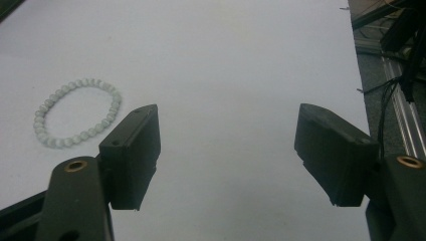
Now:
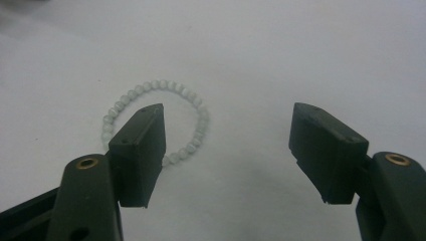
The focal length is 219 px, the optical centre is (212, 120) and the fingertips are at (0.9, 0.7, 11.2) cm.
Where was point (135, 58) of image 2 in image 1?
[62, 66]
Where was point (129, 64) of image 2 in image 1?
[57, 72]
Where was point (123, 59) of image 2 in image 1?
[52, 69]
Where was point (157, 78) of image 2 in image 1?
[79, 78]
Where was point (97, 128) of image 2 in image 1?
[30, 120]
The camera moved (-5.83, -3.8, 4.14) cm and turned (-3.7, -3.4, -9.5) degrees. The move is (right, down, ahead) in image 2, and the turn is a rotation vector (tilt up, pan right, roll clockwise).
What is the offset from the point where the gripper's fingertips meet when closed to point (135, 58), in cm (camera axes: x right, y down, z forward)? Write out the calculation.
Match in image 1: (62, 66)
Lens distortion: small
Without the rotation = (62, 66) rotated by (3.7, 3.4, 9.5) degrees = (89, 30)
Shift in x = 89 − 135 = -46 px
Pixels from centre = 89 − 212 = -123 px
Depth = (focal length × move right − pixels from centre × move ahead) ÷ shift = (219 × (-5.83) − (-123) × 4.14) ÷ (-46) = (-1276.77 − (-509.22)) ÷ (-46) = -767.55 ÷ (-46) = 16.7 cm
Right of the camera = (x − centre x) × depth ÷ focal length = (135 − 212) × 16.7 ÷ 219 = -5.9 cm
Down from the camera = (y − centre y) × depth ÷ focal length = (58 − 120) × 16.7 ÷ 219 = -4.7 cm
Offset = (right, down, depth) − fingertips = (-5.9, -4.7, 16.7) − (0.9, 0.7, 11.2) = (-6.8, -5.4, 5.5) cm
If I closed now, would that point be between the fingertips? no
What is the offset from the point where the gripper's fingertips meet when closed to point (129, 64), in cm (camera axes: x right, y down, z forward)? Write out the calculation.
Match in image 1: (57, 72)
Lens distortion: small
Without the rotation = (57, 72) rotated by (3.7, 3.4, 9.5) degrees = (84, 36)
Shift in x = 84 − 129 = -45 px
Pixels from centre = 84 − 212 = -128 px
Depth = (focal length × move right − pixels from centre × move ahead) ÷ shift = (219 × (-5.83) − (-128) × 4.14) ÷ (-45) = (-1276.77 − (-529.92)) ÷ (-45) = -746.85 ÷ (-45) = 16.6 cm
Right of the camera = (x − centre x) × depth ÷ focal length = (129 − 212) × 16.6 ÷ 219 = -6.3 cm
Down from the camera = (y − centre y) × depth ÷ focal length = (64 − 120) × 16.6 ÷ 219 = -4.2 cm
Offset = (right, down, depth) − fingertips = (-6.3, -4.2, 16.6) − (0.9, 0.7, 11.2) = (-7.2, -4.9, 5.4) cm
If I closed now, would that point be between the fingertips? no
